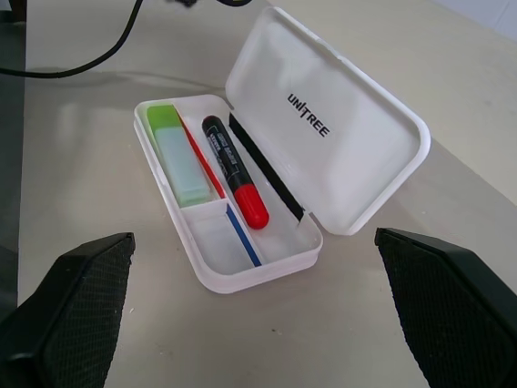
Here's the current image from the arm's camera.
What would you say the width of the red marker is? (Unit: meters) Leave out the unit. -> 0.018
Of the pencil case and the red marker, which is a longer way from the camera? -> red marker
